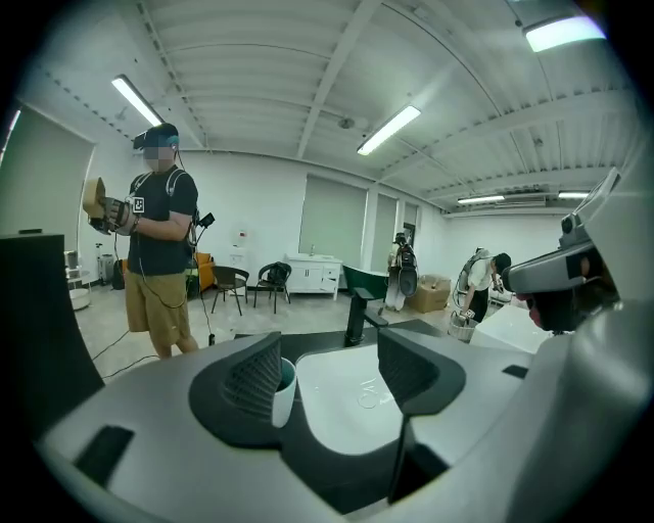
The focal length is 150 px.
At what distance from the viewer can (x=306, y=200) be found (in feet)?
10.25

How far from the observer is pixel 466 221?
3919 millimetres

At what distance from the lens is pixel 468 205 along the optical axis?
150.13 inches

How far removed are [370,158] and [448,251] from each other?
4.04 metres

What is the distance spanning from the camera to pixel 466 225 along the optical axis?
12.874 feet

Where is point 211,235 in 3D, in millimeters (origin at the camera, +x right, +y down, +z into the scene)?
(-2250, -406, 2432)

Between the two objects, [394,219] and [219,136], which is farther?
[394,219]

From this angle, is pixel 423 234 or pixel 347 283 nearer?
pixel 347 283

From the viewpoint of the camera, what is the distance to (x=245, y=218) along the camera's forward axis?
2651 mm

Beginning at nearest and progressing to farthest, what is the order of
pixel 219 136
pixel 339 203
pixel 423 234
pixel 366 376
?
pixel 366 376 < pixel 219 136 < pixel 339 203 < pixel 423 234

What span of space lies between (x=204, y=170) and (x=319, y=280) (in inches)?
121.71

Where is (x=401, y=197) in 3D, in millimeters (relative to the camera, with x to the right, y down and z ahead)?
(1941, -1672, 3951)

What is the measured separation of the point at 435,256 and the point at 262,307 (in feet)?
17.05

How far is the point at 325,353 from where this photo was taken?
0.43 m

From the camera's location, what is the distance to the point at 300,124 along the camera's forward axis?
192.1 centimetres

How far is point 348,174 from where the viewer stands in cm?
335.2

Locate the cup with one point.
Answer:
(286, 386)

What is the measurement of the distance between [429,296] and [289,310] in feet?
8.33
